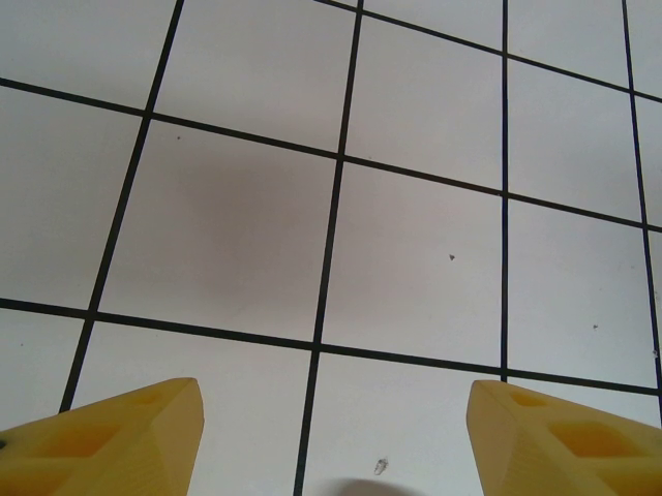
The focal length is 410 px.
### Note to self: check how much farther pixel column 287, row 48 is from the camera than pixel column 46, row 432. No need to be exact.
about 16 centimeters

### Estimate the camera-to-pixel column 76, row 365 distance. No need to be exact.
about 17 centimeters

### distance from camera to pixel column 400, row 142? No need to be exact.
about 23 centimeters

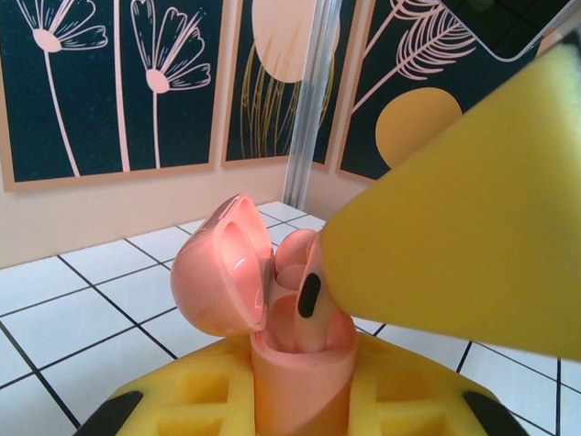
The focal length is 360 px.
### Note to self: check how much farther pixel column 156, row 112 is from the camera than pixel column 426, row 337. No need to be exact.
about 9 centimeters

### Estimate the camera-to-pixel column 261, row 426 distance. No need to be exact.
about 7 centimeters

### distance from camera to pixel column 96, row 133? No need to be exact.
about 50 centimeters

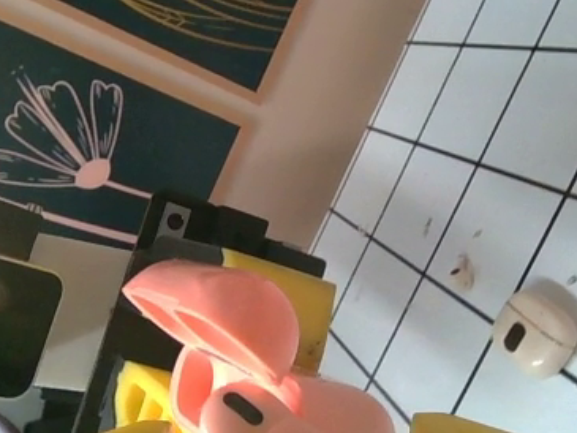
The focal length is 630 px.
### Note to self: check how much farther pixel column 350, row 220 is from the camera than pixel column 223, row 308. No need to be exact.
about 54 centimeters

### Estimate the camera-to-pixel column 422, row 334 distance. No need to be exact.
about 50 centimeters

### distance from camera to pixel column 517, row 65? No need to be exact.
about 51 centimeters

